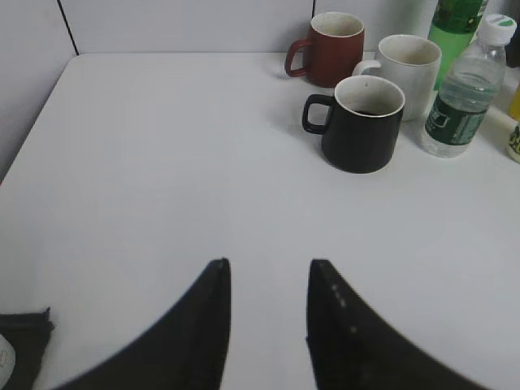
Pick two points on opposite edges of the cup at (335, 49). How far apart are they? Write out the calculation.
True size ~ 9.1 cm
Edge pixels: (303, 40), (361, 58)
Size in pixels = sqrt((361 - 303)**2 + (58 - 40)**2) = 61 px
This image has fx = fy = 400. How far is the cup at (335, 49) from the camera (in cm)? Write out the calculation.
Distance from the camera = focal length * true size / size in pixels = 400 * 9.1 / 61 = 59.7 cm
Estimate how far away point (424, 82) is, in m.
0.520
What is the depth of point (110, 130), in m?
0.537
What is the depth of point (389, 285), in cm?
38.6
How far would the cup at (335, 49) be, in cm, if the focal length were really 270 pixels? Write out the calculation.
Distance from the camera = focal length * true size / size in pixels = 270 * 9.1 / 61 = 40.3 cm
